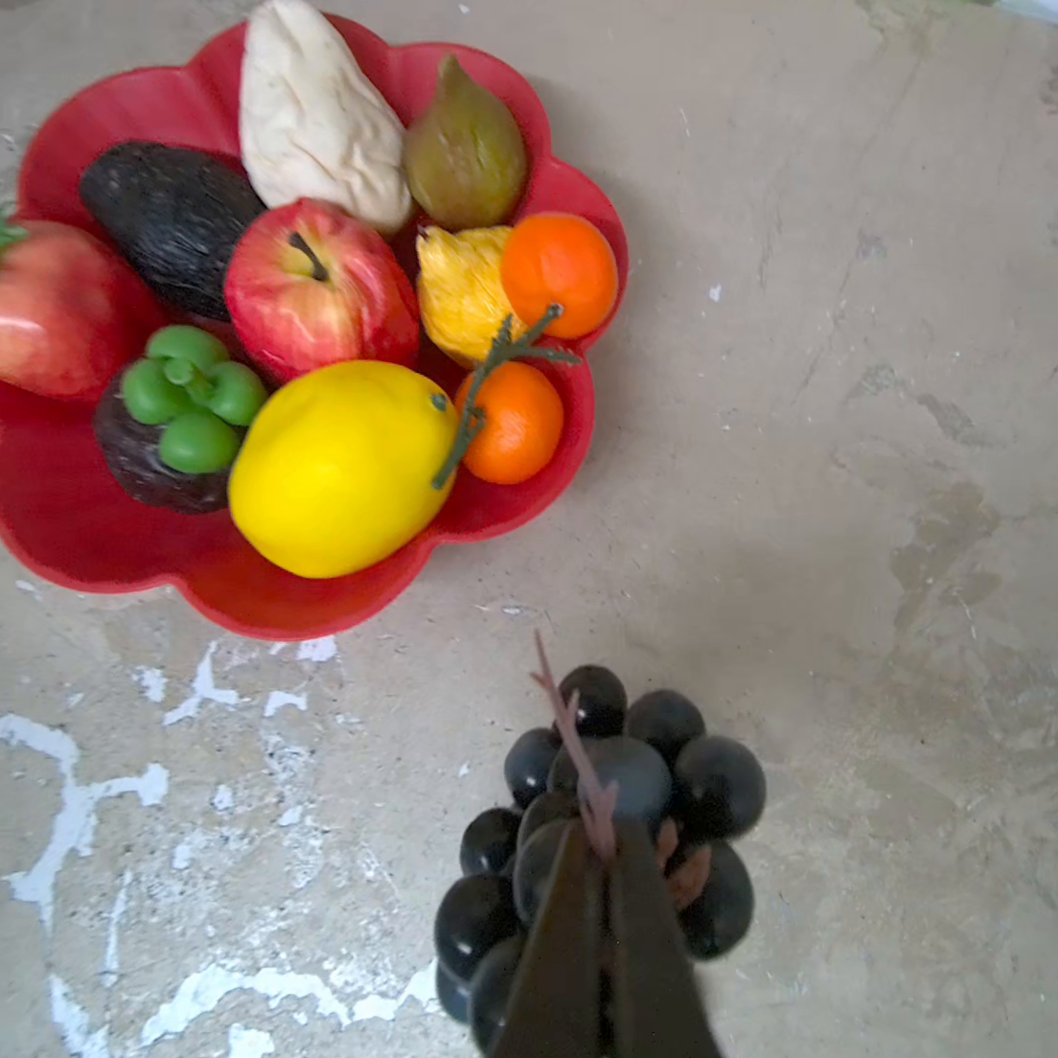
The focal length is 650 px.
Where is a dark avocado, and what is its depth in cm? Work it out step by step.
Position in the image: (172, 205)
Opposite edges: (144, 280), (188, 148)
Apparent size = √((188 - 144)² + (280 - 148)²) = 139 px
Real size ≈ 5.2 cm
Distance from the camera = focal length · real size / apparent size = 650 · 5.2 / 139 = 24.3 cm
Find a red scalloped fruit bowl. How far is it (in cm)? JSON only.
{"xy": [77, 529], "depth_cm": 23.0}
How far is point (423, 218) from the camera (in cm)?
29.1
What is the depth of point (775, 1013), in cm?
23.4
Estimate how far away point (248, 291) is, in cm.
22.5
